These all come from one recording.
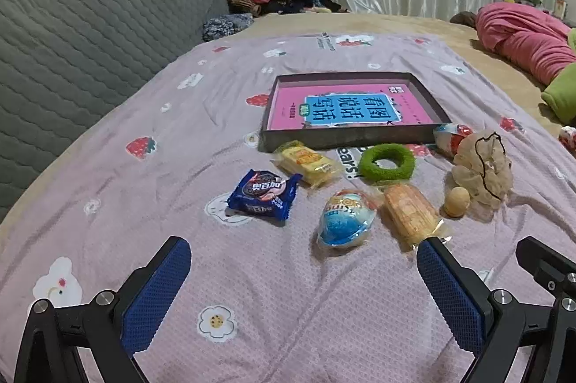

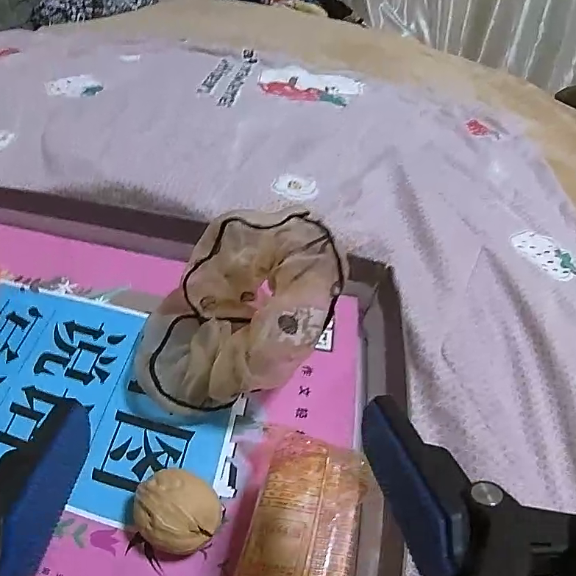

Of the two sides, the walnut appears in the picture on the left.
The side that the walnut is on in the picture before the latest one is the right.
